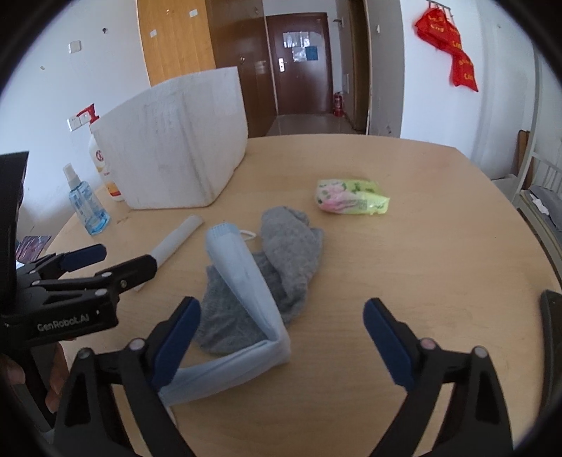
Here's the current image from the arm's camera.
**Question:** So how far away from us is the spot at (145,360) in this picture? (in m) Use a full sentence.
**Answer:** The spot at (145,360) lies at roughly 0.057 m from the camera.

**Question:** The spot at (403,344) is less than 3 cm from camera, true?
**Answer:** no

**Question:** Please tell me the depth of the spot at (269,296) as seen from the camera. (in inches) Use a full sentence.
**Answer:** In this image, the depth of the spot at (269,296) is roughly 4.1 in.

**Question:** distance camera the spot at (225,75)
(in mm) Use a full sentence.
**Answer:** The spot at (225,75) sits 227 mm from the camera.

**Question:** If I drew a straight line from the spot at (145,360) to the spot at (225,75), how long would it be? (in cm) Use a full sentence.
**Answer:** The real-world distance between the spot at (145,360) and the spot at (225,75) is approximately 32.1 cm.

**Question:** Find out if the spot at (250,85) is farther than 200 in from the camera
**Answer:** no

